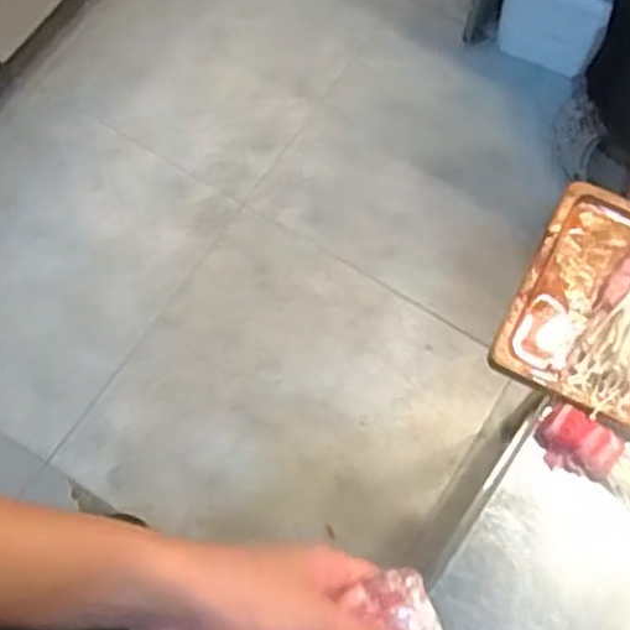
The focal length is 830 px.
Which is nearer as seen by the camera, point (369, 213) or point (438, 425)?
point (438, 425)

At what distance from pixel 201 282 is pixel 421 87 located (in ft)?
1.964

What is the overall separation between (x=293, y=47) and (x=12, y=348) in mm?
810

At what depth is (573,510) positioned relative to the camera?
24.09 inches

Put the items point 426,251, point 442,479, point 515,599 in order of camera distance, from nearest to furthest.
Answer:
1. point 515,599
2. point 442,479
3. point 426,251

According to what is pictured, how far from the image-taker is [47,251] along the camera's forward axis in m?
1.577

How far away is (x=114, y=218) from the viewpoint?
159.9 cm

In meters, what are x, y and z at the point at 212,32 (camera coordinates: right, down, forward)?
(-0.204, -0.560, 1.683)

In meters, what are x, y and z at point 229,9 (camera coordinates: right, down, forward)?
(-0.171, -0.612, 1.697)

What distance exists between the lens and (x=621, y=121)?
1474 millimetres

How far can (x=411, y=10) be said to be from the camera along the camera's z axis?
1749 millimetres

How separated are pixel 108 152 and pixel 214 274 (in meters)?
0.316

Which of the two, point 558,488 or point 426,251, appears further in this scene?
point 426,251

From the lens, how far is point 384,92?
1.698m

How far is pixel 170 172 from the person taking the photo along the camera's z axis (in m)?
1.636

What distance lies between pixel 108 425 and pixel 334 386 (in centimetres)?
40.8

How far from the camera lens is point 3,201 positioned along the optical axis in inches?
62.15

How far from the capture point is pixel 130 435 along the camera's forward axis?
146.1 cm

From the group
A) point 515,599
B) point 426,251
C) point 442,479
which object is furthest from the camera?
point 426,251

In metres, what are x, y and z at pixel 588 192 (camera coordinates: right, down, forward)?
(0.227, -0.101, 0.697)

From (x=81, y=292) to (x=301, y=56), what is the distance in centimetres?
64.8

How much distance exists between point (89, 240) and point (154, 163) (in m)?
0.197
